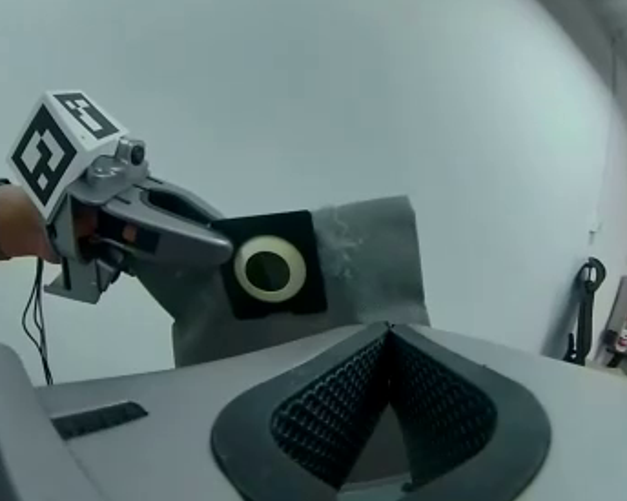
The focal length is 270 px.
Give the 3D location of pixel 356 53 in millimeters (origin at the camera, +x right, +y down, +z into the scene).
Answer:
(81, -465, 546)

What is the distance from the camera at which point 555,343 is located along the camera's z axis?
4.030 feet

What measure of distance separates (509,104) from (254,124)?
2.707ft

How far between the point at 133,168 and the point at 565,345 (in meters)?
2.156

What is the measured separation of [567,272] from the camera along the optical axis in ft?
3.488

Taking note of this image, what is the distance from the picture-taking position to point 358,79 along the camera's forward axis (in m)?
0.568

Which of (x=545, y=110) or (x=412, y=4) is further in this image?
(x=545, y=110)

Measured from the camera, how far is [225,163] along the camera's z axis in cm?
57.4

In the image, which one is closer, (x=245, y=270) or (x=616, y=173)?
(x=245, y=270)

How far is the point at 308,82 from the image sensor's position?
0.551 meters

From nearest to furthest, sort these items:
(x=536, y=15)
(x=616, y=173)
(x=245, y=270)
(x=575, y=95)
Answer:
(x=245, y=270) < (x=536, y=15) < (x=575, y=95) < (x=616, y=173)

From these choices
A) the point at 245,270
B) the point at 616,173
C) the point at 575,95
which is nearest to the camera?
the point at 245,270

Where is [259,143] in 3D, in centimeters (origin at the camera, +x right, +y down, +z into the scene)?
(-12.3, -22.5, 57.5)

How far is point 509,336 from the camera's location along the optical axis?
1035 mm

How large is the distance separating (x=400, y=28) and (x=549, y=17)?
2.727 ft

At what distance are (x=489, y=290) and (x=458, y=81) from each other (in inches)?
29.92

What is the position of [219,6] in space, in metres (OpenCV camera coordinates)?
(-0.237, -0.496, 0.456)

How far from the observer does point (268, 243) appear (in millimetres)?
221

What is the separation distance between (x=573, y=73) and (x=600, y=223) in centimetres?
93.4

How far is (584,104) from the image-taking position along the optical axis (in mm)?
772

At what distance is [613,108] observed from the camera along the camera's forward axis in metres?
0.849

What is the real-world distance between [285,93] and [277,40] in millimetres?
122

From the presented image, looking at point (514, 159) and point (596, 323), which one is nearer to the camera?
point (514, 159)
